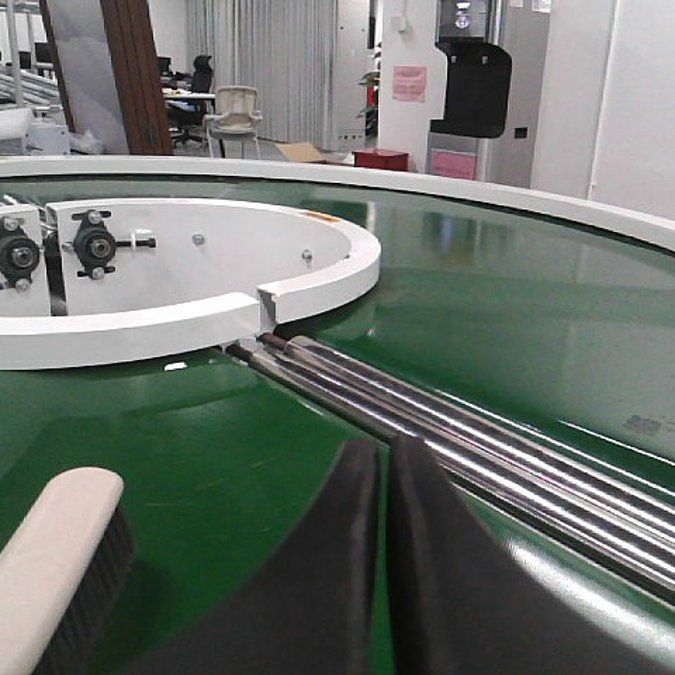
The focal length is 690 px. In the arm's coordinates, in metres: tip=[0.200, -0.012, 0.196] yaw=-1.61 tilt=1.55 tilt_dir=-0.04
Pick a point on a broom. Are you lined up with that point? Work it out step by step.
Broom: pixel (33, 577)
Where the gripper would land, going straight down: (383, 489)
Error right in the picture ≈ -0.127 m
Error up in the picture ≈ 0.118 m (as if seen from straight overhead; perspective puts the point's pixel below the landing spot)
Picture right, in the arm's axes = (cos(yaw), sin(yaw)) = (cos(-1.61), sin(-1.61)) = (-0.039, -0.999)
Picture up, in the arm's axes = (-sin(yaw), cos(yaw)) = (0.999, -0.039)
Move = error right * picture right + error up * picture up = -0.127 * (-0.039, -0.999) + 0.118 * (0.999, -0.039) = (0.123, 0.122) m
New position = tip + move = (0.200, -0.012) + (0.123, 0.122) = (0.323, 0.110) m
Length of the move = sqrt(0.123^2 + 0.122^2) = 0.173 m
Lined up (within 0.02 m)? 0.173 >= 0.02, so no
